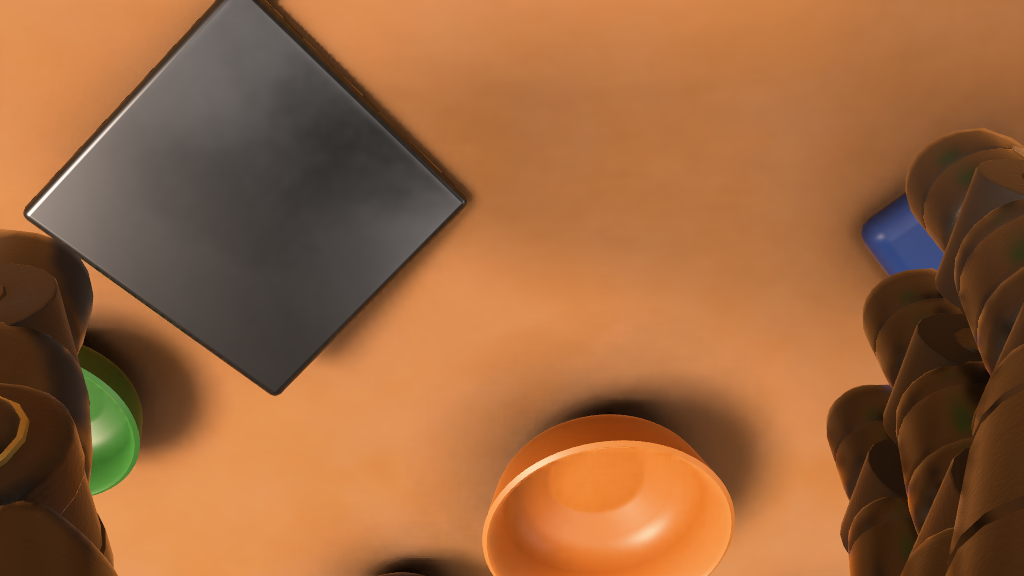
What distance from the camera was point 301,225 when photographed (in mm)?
253

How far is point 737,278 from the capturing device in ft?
0.956

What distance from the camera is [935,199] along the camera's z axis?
136mm

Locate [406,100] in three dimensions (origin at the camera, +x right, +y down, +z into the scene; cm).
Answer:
(-3.5, -6.2, 25.1)

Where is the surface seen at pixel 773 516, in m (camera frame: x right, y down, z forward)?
(0.123, 0.107, 0.357)

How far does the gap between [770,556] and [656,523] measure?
0.076 m

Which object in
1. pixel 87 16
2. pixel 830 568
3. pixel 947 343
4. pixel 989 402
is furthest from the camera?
pixel 830 568

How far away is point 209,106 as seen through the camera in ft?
0.770

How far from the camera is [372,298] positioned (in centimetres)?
26.8

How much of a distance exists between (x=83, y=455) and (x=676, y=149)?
0.690ft

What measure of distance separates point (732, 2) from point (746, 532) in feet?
0.797

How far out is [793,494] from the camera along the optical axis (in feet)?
1.151

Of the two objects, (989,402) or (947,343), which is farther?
(947,343)

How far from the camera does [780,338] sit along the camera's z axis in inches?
12.06

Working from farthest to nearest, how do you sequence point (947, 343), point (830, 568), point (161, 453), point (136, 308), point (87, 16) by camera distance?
point (830, 568)
point (161, 453)
point (136, 308)
point (87, 16)
point (947, 343)

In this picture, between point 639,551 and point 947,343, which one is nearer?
point 947,343

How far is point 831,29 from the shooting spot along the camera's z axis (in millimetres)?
246

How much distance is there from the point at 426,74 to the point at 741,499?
23.7 centimetres

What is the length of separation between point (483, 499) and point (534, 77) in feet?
0.623

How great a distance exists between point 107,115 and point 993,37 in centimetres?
29.1

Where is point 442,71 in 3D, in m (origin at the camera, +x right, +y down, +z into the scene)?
(-0.023, -0.070, 0.247)

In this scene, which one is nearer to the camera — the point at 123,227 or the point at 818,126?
the point at 123,227

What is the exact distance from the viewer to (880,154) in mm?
269
